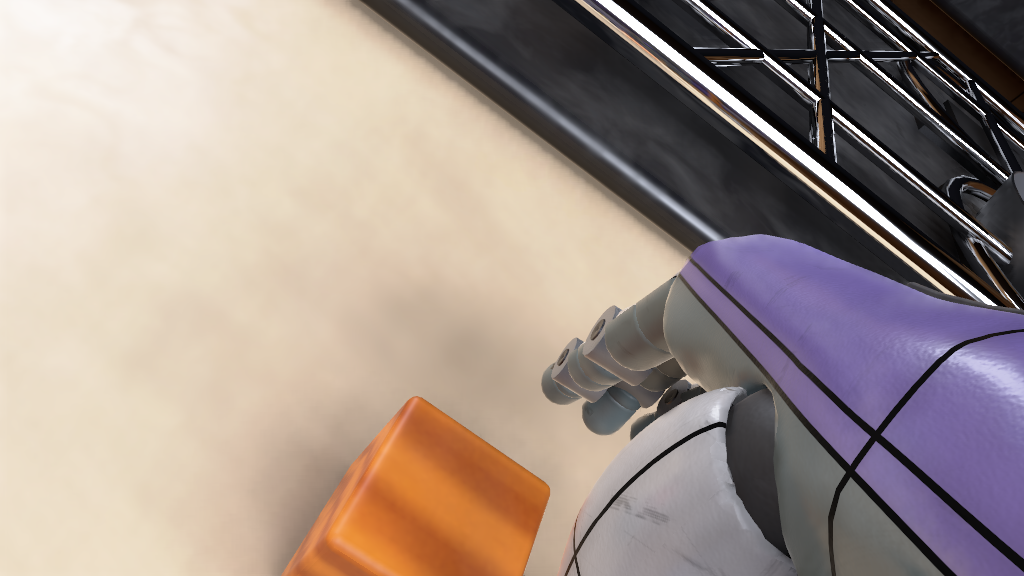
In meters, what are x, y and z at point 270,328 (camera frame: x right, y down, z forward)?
(-0.082, 0.014, 0.231)

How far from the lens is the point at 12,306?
193 mm

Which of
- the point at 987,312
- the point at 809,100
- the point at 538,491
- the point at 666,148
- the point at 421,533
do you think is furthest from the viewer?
the point at 809,100

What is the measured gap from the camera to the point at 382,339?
252 mm

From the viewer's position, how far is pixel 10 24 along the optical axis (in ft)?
0.816

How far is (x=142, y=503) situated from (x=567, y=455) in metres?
0.147

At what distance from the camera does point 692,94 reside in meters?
0.407

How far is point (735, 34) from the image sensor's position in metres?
0.509

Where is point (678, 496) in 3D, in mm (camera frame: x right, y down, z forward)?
(21, 26, 86)

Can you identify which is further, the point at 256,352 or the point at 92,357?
the point at 256,352

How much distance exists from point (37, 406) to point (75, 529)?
0.116ft

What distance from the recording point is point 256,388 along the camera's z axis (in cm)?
21.6

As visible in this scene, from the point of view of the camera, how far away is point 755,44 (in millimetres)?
511

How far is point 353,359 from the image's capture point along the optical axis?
0.241m

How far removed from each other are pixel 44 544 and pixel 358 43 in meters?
0.270

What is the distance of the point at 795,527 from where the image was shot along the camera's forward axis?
2.84 inches

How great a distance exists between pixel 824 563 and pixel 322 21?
351 millimetres

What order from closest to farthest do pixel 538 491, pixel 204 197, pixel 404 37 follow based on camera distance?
pixel 538 491 → pixel 204 197 → pixel 404 37

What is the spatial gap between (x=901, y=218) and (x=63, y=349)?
1.441 feet

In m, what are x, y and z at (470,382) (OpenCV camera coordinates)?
(-0.016, 0.036, 0.262)

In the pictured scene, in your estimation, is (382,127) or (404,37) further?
(404,37)

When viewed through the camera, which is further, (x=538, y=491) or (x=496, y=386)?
(x=496, y=386)

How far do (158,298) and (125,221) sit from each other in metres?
0.032
